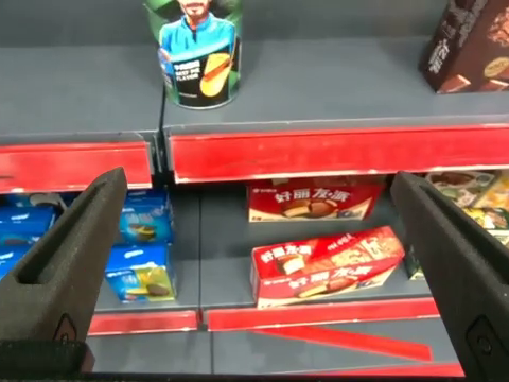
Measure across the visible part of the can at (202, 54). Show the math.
Physical size ≈ 6.7 cm
Opposite edges: (158, 54), (240, 54)
Size in pixels = 240 - 158 = 82 px
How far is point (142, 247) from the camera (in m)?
0.516
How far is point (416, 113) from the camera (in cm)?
30.2
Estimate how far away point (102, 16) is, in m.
0.413
